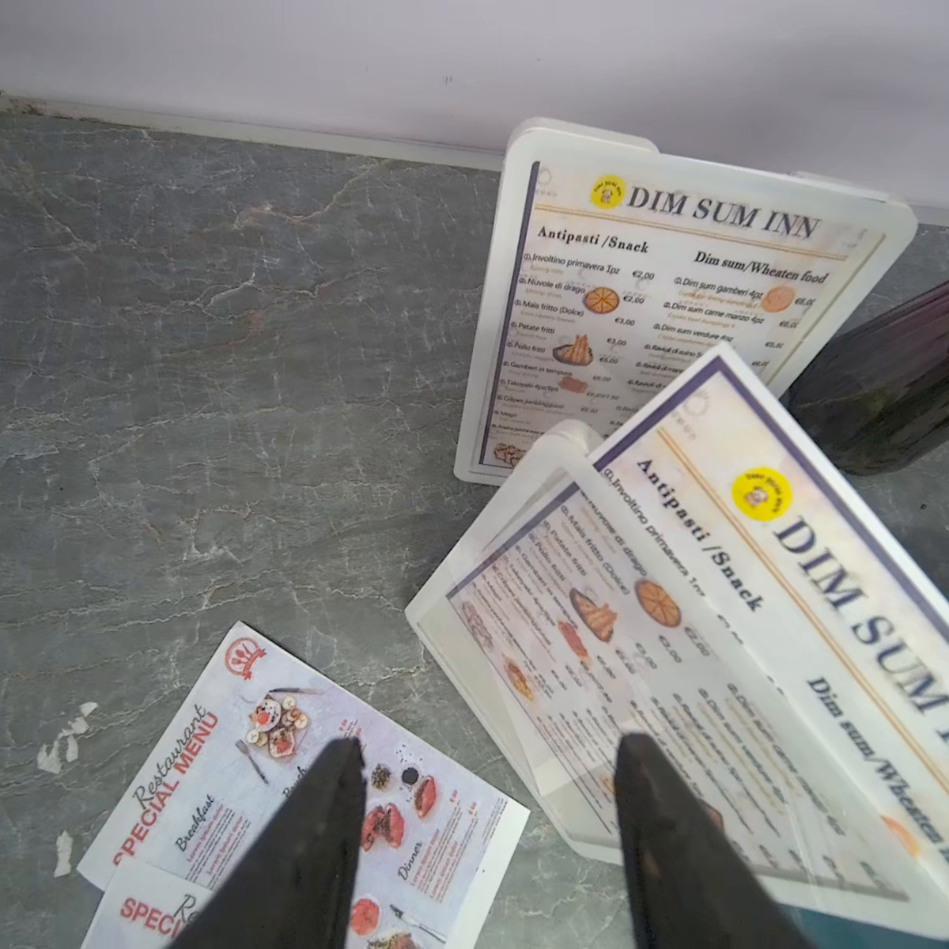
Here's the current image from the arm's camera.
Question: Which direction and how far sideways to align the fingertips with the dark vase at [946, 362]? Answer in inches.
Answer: 11.1 to the right

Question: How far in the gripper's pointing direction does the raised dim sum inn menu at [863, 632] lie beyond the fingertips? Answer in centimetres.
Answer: 3.8

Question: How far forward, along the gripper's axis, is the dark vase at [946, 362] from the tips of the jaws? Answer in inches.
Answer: 9.9

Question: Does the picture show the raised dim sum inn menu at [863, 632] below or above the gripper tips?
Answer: above

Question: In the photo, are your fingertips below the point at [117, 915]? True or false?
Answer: false

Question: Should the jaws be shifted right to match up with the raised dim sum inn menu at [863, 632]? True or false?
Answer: true

